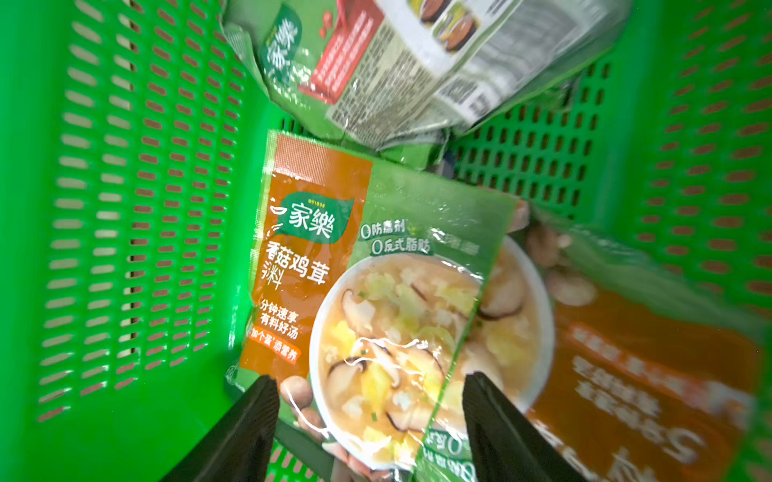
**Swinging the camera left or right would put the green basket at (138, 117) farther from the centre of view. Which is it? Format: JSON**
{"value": "right"}

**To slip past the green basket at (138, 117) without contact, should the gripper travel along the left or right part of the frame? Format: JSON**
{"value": "right"}

